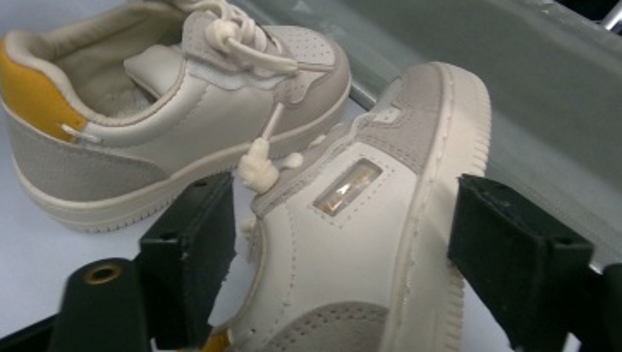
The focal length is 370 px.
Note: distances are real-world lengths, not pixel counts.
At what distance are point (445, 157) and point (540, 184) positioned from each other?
13.2 cm

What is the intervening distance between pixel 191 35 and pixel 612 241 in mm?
227

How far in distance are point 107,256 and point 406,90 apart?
131mm

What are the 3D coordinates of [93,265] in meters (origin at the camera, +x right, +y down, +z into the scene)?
(-0.040, 0.016, 0.067)

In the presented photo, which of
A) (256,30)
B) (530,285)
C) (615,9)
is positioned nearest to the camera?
(530,285)

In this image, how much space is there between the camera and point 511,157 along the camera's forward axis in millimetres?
222

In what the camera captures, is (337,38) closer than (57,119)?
No

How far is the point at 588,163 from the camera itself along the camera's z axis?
23.1 cm

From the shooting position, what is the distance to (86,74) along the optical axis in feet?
0.49

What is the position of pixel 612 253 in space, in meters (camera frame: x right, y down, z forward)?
(0.155, 0.040, 0.192)

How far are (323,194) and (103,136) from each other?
71mm

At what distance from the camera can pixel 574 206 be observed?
0.679 feet

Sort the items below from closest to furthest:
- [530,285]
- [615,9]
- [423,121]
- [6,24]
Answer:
[530,285] < [423,121] < [6,24] < [615,9]

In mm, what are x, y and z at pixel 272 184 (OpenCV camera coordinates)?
(-10, 2, 100)

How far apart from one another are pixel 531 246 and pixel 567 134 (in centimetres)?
22.5

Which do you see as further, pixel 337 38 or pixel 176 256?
pixel 337 38

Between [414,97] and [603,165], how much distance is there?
0.578ft

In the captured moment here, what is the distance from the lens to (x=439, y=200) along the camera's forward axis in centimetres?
9.5

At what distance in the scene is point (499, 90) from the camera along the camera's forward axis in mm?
261

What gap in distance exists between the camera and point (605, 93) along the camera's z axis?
28.5cm

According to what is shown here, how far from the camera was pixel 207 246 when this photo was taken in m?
0.08

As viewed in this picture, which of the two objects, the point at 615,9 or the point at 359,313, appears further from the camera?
the point at 615,9

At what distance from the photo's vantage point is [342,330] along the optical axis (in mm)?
92
